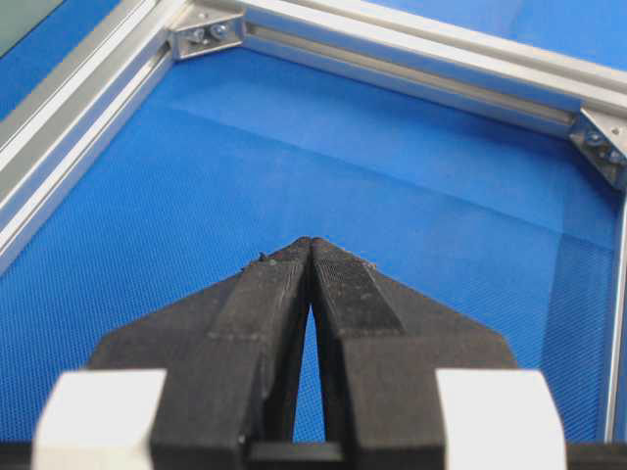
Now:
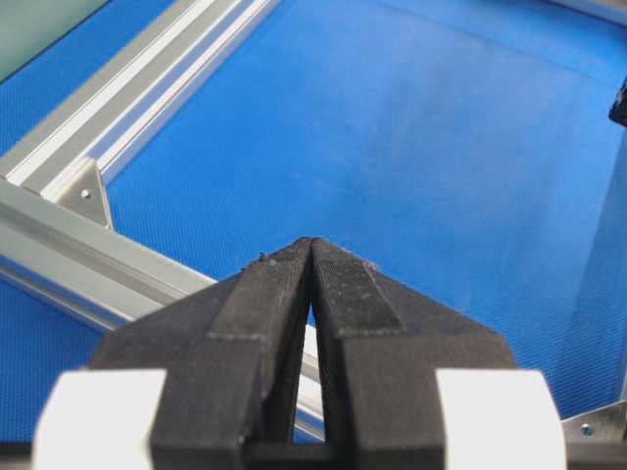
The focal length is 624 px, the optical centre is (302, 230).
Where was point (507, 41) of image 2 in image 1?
[408, 172]
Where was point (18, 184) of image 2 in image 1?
out of view
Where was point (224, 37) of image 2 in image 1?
[22, 214]
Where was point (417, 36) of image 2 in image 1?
[292, 177]
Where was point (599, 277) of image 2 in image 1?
out of view
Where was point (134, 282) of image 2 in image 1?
out of view
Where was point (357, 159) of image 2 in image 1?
hidden
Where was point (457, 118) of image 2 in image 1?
hidden
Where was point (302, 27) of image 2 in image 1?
[138, 178]
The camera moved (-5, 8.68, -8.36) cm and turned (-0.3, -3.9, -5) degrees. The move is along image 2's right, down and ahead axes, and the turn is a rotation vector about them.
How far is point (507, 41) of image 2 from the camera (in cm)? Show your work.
Same point in image 1: (408, 172)
Lens distortion: small
With the camera's turn undone = (408, 172) rotated by (0.3, 3.9, 5) degrees = (457, 179)
Disparity in y = 179 - 41 = 138 px
Pixels from centre = 179 - 230 = -51 px
Depth = (focal length · move down - pixels from centre · move ahead) / disparity = (624 · 8.68 - (-51) · (-8.36)) / 138 = (5416.32 - 426.36) / 138 = 4989.96 / 138 = 36.2 cm
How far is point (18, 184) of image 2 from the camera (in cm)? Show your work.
Same point in image 1: out of view, so can't triangulate
Depth ≈ 26.6 cm
